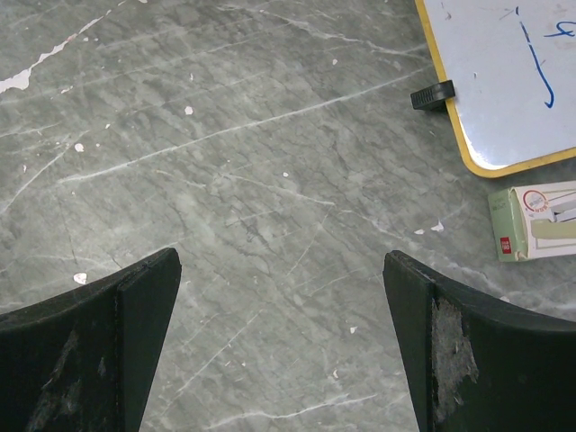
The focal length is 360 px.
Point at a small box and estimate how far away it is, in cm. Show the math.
Position in the image: (533, 216)
Edges: (531, 185), (539, 257)
Apparent size = √((539 − 531)² + (257 − 185)²) = 72 px
Actual size ≈ 5.3 cm
Distance from the camera = focal length × actual size ÷ apparent size = 360 × 5.3 ÷ 72 = 26.5 cm
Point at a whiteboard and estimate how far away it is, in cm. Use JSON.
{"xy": [507, 54], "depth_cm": 25.4}
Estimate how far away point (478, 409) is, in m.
0.08
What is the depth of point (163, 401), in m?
0.27
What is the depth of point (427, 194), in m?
0.29
